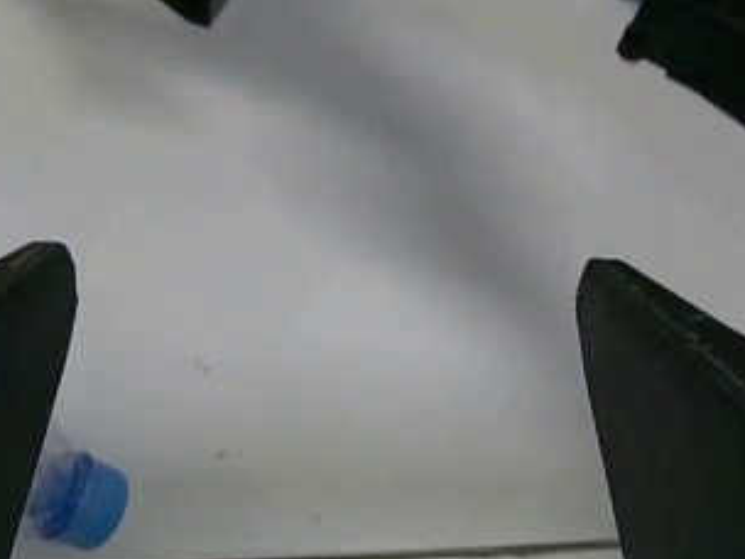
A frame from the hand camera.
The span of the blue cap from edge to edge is 2.5 cm.
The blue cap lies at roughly 35.6 cm from the camera.
